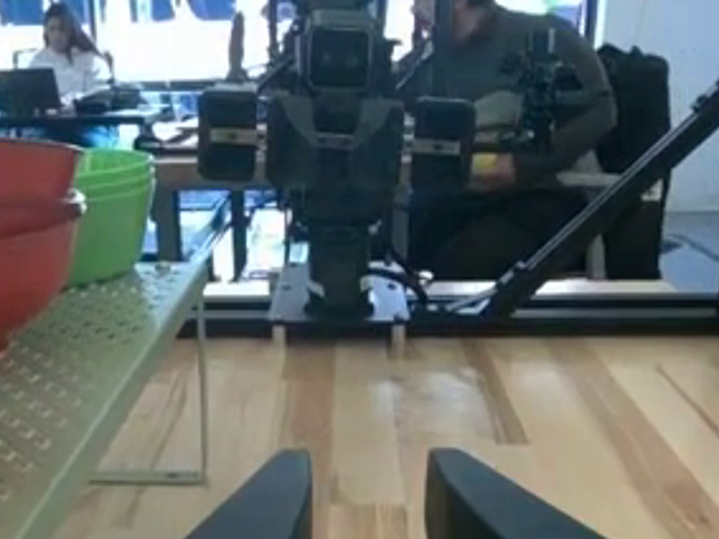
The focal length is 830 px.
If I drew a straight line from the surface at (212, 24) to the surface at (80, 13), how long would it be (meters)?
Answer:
0.636 meters
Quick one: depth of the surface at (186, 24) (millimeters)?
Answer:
3994 millimeters
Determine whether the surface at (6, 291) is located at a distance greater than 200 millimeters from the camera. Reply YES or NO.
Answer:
YES
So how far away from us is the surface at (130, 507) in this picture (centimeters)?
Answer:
46.2 centimeters
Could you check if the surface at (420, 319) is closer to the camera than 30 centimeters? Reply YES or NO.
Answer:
NO
